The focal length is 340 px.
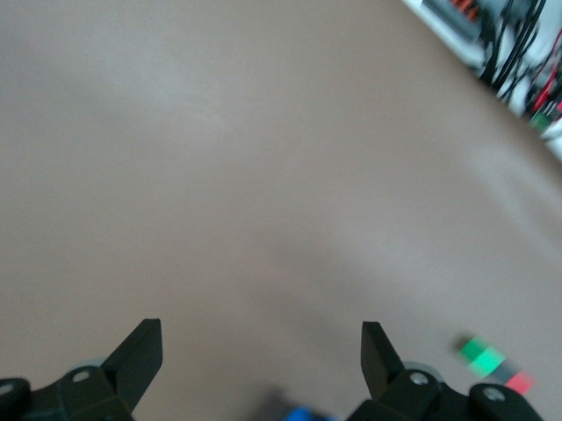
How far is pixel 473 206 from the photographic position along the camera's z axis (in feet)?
1.73

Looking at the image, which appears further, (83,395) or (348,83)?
(348,83)

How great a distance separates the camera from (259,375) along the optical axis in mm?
508

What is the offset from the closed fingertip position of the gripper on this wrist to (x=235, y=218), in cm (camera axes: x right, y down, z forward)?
(-5.7, -5.6, 31.3)

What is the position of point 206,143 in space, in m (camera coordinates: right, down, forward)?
(-0.104, -0.096, 0.460)

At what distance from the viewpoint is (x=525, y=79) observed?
503 mm

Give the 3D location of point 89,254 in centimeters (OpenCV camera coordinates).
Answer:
(-26.9, 5.6, 46.7)

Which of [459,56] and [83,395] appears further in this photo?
[459,56]

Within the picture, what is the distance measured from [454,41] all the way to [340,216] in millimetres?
297

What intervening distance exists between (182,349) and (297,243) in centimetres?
22.9

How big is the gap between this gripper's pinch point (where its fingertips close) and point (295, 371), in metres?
0.39

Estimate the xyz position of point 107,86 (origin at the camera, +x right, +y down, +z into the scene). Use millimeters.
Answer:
(-229, -166, 438)

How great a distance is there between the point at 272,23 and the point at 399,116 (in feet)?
0.71

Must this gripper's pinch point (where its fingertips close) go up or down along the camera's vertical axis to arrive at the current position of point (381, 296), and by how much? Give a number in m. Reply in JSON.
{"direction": "down", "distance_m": 0.063}

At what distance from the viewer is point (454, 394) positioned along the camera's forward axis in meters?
0.10

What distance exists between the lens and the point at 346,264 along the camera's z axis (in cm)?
50.8

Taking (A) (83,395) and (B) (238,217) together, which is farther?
(B) (238,217)

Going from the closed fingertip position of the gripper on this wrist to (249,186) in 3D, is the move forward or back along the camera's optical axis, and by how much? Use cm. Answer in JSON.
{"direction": "forward", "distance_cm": 30.9}

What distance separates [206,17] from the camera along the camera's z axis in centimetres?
43.7

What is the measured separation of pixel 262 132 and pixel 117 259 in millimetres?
267

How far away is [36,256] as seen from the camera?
1.516 feet

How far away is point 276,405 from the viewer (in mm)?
516

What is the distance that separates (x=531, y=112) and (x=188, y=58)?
0.51 meters

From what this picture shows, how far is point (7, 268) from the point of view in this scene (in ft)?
1.52

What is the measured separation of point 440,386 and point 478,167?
500 mm
